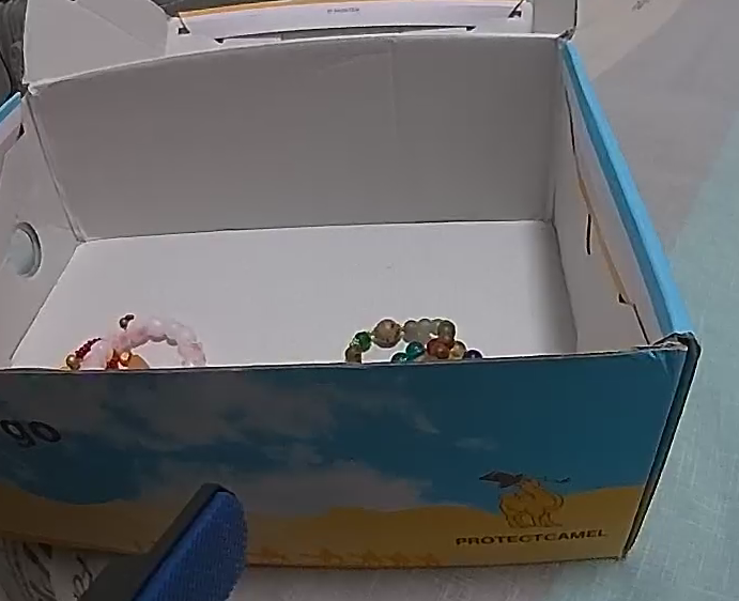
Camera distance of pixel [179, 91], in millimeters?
~364 mm
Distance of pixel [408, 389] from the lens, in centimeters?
~16.7 cm
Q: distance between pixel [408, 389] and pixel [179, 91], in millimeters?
~274 mm
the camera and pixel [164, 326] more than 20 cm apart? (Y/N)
Y
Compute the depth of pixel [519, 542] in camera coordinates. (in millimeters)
~220 mm
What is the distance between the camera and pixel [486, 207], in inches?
~15.4 in
